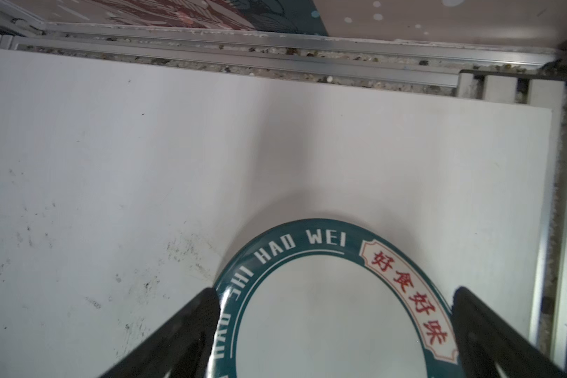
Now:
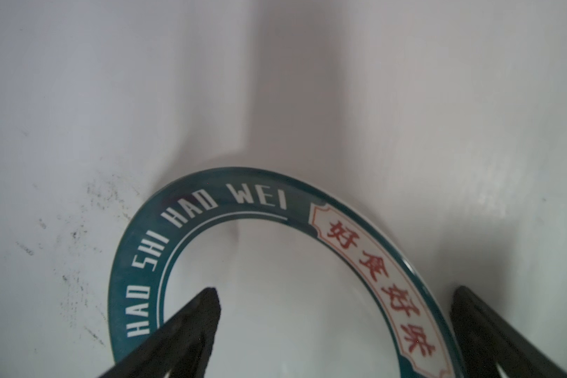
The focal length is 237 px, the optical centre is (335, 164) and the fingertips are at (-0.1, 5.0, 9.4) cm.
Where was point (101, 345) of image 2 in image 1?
out of view
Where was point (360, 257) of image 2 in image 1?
[394, 276]
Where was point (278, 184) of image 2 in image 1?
[342, 229]
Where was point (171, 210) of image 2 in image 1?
[262, 250]
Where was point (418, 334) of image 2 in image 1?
[435, 327]
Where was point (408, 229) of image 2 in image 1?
[424, 253]
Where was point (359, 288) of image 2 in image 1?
[393, 300]
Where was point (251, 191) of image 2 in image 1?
[322, 235]
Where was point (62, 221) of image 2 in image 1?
[137, 274]
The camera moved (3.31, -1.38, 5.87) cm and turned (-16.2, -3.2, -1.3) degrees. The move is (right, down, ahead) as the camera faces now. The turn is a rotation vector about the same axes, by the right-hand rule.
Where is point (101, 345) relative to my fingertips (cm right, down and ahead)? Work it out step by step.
Match in image 1: out of view, so can't triangulate
Estimated depth ≈ 16.5 cm
Right of the camera ≈ -16.4 cm
Down from the camera ≈ 11.8 cm
From the fingertips = (right, down, depth) − fingertips = (-16.4, 11.8, 16.5) − (-0.1, 5.0, 9.4) = (-16.3, 6.8, 7.1) cm
Is that point where the fingertips would close? no
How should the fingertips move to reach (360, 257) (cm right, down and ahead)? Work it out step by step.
Match in image 1: (394, 276)
Lens distortion: small
Without the rotation = (394, 276) rotated by (16.2, 3.2, 1.3) degrees = (401, 204)
Disparity in y = 204 − 257 = -53 px
Pixels from centre = 204 − 164 = 40 px
Depth = (focal length × move down − pixels from centre × move ahead) / disparity = (237 × (-1.38) − 40 × 5.87) / (-53) = (-327.06 − 234.8) / (-53) = -561.86 / (-53) = 10.6 cm
Right of the camera ≈ 1.1 cm
Down from the camera ≈ 3.9 cm
From the fingertips = (right, down, depth) − fingertips = (1.1, 3.9, 10.6) − (-0.1, 5.0, 9.4) = (1.2, -1.1, 1.2) cm
Is that point where the fingertips would close? no
